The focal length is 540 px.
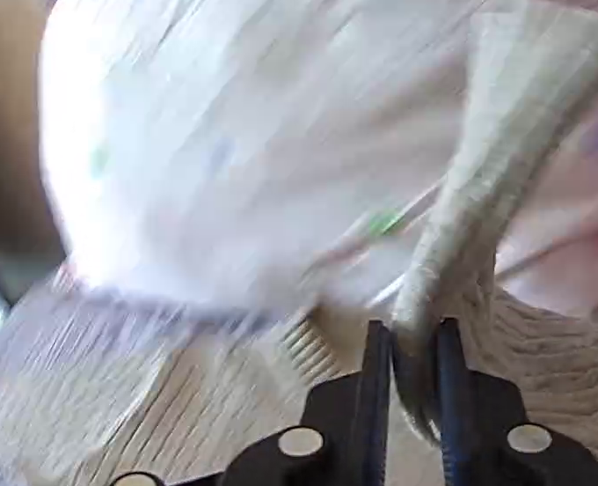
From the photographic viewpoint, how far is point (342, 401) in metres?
0.095

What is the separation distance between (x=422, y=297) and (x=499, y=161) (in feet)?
0.111

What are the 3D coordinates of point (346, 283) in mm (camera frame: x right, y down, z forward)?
(32, 28, 368)

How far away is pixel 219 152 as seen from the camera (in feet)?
1.294

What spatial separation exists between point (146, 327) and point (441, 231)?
45.3 cm

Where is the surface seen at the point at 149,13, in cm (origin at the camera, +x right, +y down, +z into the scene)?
(-13.6, -19.2, 42.9)

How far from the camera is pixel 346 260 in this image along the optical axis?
359mm

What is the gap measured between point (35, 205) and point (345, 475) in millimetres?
1002

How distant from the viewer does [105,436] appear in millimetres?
416

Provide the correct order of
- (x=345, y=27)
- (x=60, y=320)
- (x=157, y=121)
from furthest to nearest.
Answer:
(x=60, y=320)
(x=157, y=121)
(x=345, y=27)

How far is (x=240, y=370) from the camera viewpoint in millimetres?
414

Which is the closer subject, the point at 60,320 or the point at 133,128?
the point at 133,128

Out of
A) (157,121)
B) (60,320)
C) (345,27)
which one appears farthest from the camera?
(60,320)

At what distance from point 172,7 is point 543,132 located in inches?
15.02

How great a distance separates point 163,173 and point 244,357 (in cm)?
15.9

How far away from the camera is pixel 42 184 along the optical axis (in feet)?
2.931

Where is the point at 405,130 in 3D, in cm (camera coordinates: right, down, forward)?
(6.5, -6.9, 32.5)

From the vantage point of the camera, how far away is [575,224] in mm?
294

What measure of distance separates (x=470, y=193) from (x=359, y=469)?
6.3 centimetres

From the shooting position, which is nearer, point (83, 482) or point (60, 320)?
point (83, 482)

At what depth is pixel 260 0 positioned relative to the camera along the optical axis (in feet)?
1.173

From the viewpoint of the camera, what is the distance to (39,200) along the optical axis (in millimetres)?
924

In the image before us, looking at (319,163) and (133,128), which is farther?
(133,128)
